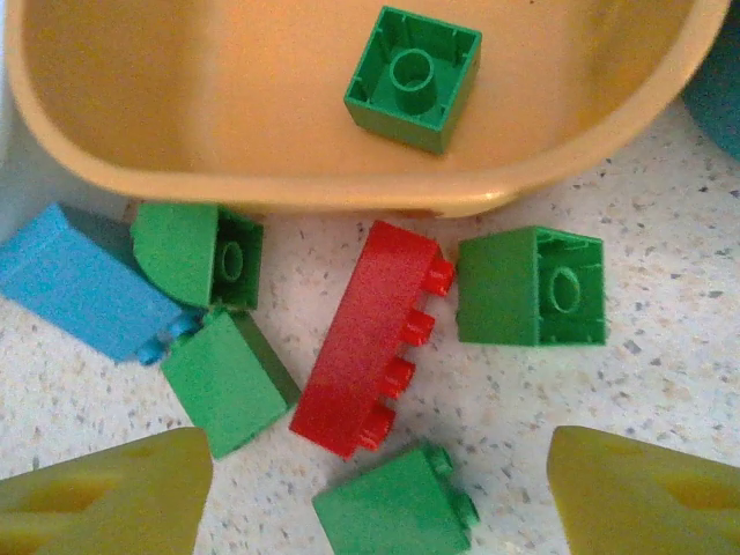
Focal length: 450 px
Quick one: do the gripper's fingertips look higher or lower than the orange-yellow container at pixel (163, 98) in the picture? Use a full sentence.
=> In the picture, the gripper's fingertips appear lower than the orange-yellow container at pixel (163, 98).
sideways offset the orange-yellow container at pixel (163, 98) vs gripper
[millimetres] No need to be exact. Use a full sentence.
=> Lining my fingers up with the orange-yellow container at pixel (163, 98) takes a sideways move of 75 millimetres to the left.
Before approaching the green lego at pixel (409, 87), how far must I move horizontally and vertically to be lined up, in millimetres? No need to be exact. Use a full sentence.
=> To aim the arm at the green lego at pixel (409, 87), jog it 10 millimetres to the right and 65 millimetres up.
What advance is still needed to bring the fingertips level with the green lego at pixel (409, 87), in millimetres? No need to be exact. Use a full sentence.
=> The forward distance from the fingertips along the gripper's pointing direction to the green lego at pixel (409, 87) is 77 millimetres.
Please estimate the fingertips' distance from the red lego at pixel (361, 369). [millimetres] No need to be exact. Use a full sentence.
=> From the fingertips, the distance to the red lego at pixel (361, 369) comes to 36 millimetres.
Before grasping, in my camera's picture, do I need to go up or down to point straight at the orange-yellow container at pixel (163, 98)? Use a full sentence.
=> Going by the hand-eye camera, the hand must shift toward the orange-yellow container at pixel (163, 98) up.
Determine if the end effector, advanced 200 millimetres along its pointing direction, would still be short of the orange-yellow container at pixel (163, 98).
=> No.
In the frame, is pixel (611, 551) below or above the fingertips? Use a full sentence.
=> Pixel (611, 551) appears below the fingertips in the frame.
